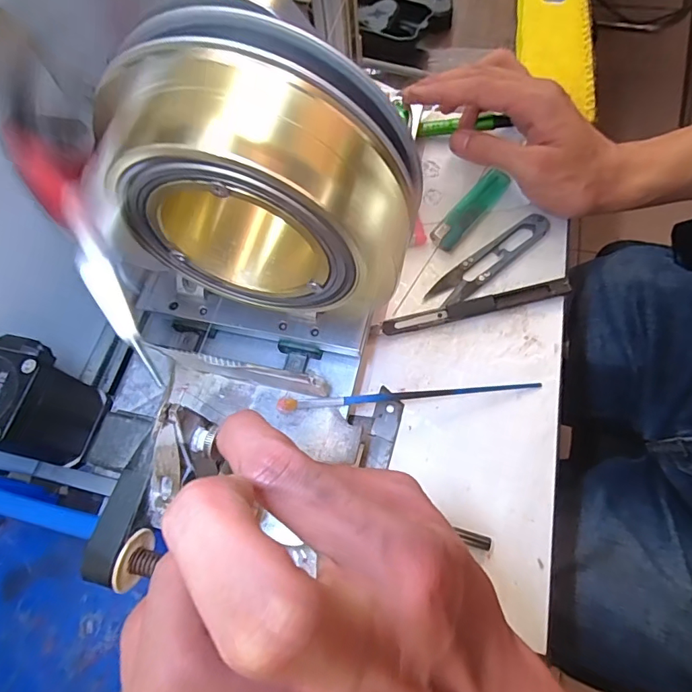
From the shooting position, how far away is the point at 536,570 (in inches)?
10.02

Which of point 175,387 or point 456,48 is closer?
point 175,387

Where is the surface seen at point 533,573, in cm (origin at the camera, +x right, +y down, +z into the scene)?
(10.3, 12.6, 25.4)

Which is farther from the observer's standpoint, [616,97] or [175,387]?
[616,97]

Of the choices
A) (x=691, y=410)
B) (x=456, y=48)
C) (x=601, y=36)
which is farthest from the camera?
(x=601, y=36)

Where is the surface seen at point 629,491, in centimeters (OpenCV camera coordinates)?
(23.7, 12.2, 38.7)

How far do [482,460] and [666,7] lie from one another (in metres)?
1.628

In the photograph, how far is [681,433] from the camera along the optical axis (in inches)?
14.65

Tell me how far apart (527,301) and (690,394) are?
0.179 m

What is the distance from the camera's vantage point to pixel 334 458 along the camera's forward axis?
10.21 inches

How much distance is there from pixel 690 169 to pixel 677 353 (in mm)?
161

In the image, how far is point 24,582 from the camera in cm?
26.9

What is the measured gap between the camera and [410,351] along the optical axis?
1.018 feet

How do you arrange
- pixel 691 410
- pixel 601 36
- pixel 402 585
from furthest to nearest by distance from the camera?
pixel 601 36 > pixel 691 410 > pixel 402 585

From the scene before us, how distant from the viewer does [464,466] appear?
28.0 cm

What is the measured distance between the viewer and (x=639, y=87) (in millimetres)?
1300

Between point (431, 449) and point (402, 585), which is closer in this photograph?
point (402, 585)

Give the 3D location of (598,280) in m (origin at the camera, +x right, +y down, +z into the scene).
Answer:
(0.230, -0.060, 0.421)

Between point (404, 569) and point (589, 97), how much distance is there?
1.348 ft

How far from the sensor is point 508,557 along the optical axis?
25.9cm

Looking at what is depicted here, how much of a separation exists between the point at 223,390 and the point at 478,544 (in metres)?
0.173

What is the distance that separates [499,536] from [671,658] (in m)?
0.185

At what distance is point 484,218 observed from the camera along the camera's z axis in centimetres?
34.8
